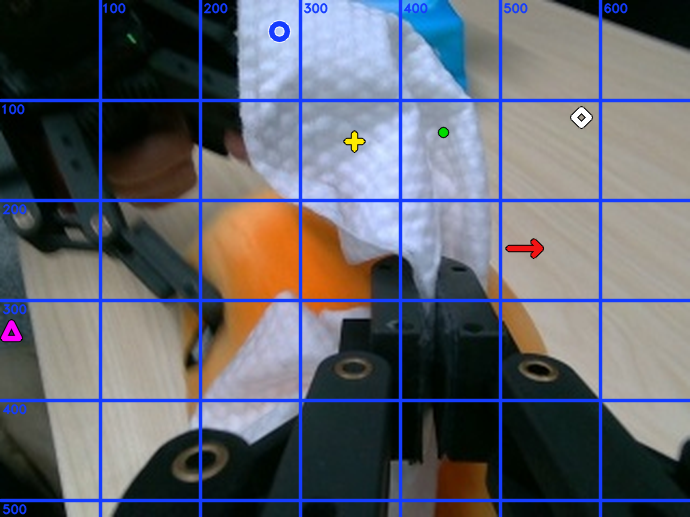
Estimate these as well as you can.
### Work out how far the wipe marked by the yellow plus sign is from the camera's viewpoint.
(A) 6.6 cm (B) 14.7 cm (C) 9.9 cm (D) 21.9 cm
C

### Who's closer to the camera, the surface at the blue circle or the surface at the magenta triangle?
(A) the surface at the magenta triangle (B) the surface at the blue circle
B

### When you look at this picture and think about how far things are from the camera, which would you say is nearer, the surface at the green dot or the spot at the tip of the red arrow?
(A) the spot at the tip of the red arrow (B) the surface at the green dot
B

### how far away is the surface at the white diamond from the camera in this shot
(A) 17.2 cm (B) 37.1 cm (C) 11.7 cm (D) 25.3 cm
B

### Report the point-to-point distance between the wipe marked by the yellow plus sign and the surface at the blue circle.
2.7 cm

